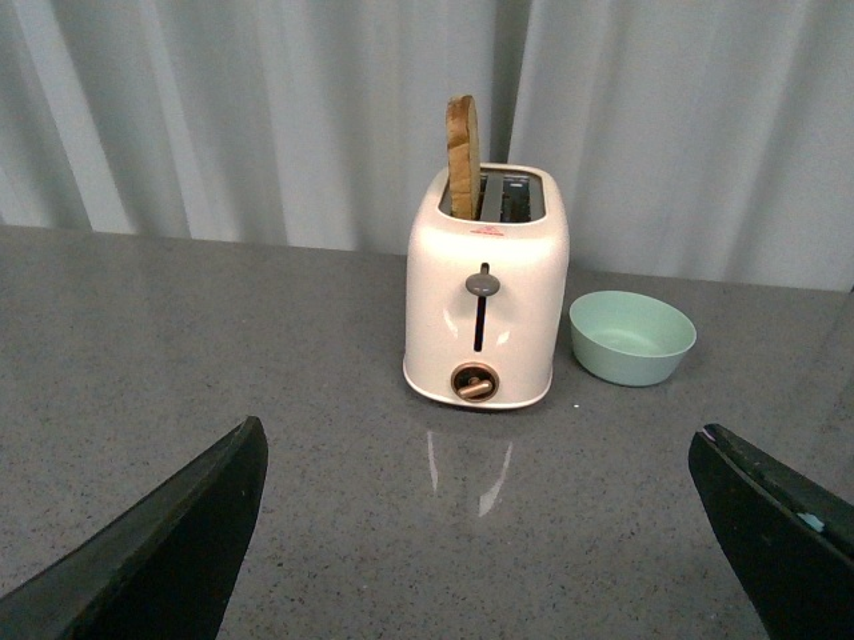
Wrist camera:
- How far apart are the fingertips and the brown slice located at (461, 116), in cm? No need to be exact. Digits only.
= 36
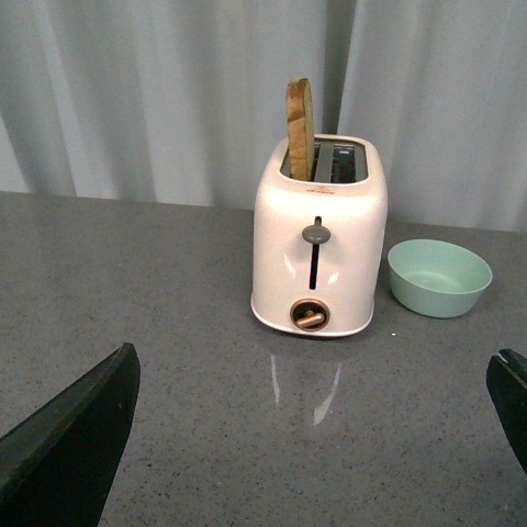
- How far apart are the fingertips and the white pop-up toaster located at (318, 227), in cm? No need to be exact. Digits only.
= 27
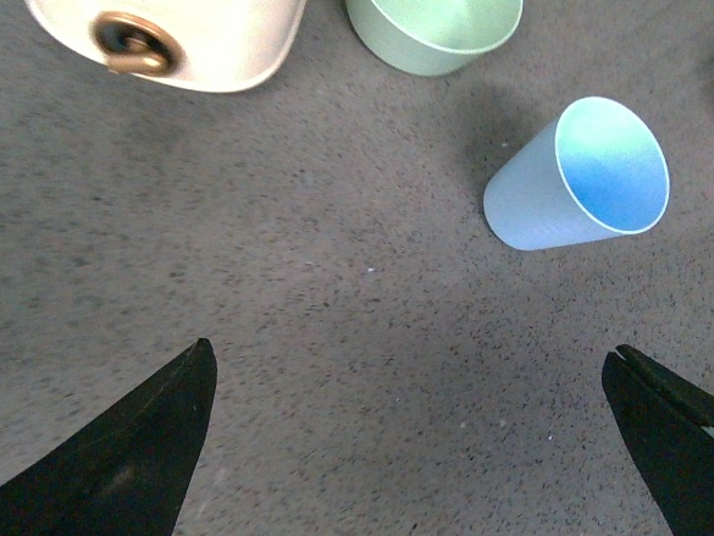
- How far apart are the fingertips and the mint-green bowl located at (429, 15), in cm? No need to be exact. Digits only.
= 31
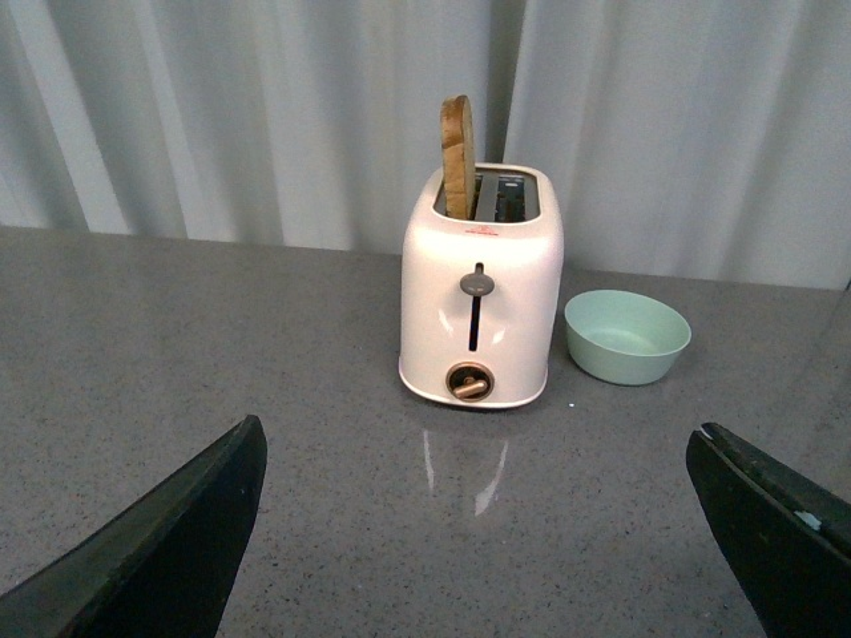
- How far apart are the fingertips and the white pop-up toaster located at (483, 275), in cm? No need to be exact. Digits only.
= 27
